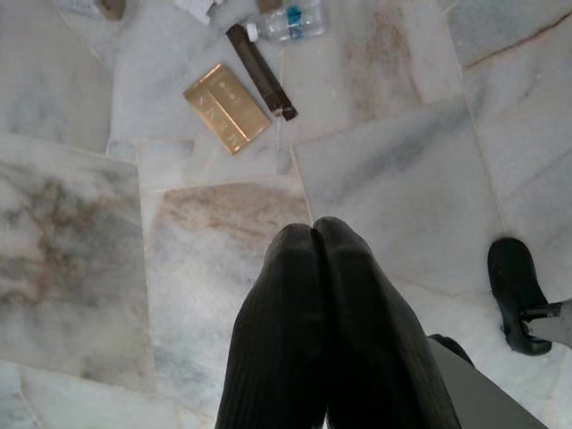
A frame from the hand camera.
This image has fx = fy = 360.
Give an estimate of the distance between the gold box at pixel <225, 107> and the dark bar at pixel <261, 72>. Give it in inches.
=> About 3.4 inches.
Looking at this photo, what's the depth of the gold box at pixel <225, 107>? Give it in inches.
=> About 25.0 inches.
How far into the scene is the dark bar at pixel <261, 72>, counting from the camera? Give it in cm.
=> About 62.2 centimetres.
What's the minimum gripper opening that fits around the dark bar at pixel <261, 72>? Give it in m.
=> About 0.037 metres.
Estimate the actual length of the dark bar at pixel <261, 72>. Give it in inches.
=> About 7.2 inches.
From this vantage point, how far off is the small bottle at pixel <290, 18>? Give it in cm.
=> About 60.9 centimetres.
